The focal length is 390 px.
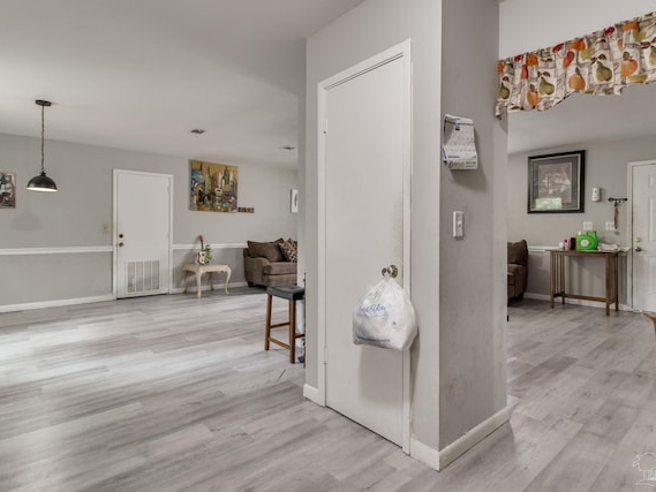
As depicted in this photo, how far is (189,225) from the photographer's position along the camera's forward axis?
22.5ft

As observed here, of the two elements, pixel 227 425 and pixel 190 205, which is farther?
pixel 190 205

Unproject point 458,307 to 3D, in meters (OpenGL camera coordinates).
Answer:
(0.63, -0.30, -1.88)

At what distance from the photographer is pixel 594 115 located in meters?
4.23

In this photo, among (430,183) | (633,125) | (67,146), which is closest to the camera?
(430,183)

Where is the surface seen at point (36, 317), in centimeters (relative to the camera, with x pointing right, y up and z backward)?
(-363, -89, -482)

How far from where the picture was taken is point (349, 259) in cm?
223

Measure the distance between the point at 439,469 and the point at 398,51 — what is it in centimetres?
200

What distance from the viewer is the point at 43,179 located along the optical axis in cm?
438

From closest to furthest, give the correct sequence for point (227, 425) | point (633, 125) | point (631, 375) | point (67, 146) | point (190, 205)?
point (227, 425) → point (631, 375) → point (633, 125) → point (67, 146) → point (190, 205)

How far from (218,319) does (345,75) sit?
349 centimetres

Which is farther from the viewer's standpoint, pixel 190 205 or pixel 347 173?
pixel 190 205

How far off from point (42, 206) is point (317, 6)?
16.8ft

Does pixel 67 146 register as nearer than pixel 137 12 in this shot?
No

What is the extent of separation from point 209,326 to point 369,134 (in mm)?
3204

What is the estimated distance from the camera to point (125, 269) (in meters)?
6.14

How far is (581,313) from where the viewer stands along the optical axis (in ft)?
16.5

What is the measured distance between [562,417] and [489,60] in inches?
81.9

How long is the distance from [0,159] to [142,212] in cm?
186

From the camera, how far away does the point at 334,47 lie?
2332 mm

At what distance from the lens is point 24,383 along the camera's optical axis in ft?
9.18

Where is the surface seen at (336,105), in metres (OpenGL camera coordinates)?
(0.05, 0.84, -2.31)

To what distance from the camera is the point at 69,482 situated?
172 centimetres
